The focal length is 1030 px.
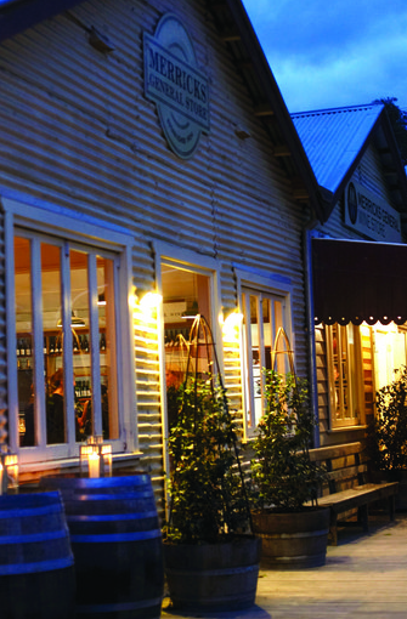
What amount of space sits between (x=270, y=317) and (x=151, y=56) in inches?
158

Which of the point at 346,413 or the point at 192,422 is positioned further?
the point at 346,413

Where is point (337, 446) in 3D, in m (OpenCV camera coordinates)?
(1.66, 1.70, 12.90)

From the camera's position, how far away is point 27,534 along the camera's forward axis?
4.71 metres

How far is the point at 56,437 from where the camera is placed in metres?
7.20

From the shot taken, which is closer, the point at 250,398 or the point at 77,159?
the point at 77,159

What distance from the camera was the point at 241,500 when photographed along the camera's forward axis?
7455 millimetres

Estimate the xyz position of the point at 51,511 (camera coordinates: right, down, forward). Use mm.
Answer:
(-714, 949, 4871)

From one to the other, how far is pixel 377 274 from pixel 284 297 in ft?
3.83

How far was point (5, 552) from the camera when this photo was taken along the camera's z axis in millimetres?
4630

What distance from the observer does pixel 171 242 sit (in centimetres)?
899

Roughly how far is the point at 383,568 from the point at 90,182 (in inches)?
160

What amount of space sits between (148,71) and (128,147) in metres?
0.87

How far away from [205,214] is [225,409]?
2.55 meters

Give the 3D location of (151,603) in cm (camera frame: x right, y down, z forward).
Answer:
(-29, 162, 574)

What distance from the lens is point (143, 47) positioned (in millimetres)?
8677

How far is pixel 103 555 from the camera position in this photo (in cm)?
557

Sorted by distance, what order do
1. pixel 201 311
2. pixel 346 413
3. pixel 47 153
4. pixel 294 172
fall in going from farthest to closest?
pixel 346 413, pixel 294 172, pixel 201 311, pixel 47 153

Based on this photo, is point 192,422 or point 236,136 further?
point 236,136

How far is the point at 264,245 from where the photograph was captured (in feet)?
37.3

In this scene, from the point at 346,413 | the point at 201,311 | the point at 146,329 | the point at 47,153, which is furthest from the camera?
the point at 346,413

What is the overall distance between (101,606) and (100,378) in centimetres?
242

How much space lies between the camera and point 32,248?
6810 mm
